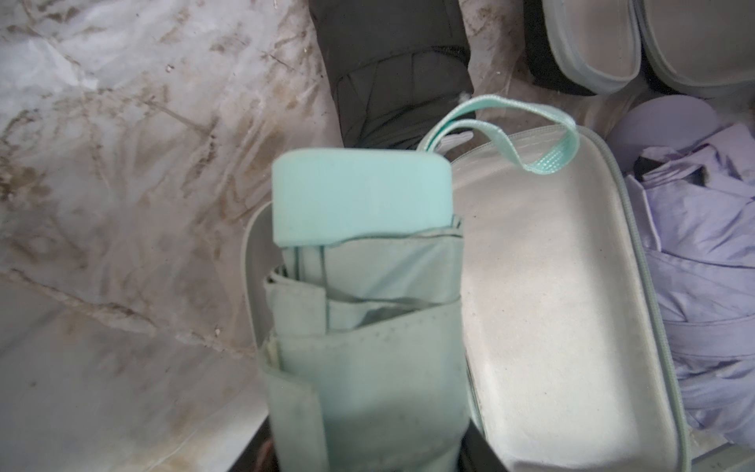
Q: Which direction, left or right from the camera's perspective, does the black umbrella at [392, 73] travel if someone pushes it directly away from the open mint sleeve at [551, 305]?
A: left
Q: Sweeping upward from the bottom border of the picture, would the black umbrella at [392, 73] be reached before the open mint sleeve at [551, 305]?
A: no
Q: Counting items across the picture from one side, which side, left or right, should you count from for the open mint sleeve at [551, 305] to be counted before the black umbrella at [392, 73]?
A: right
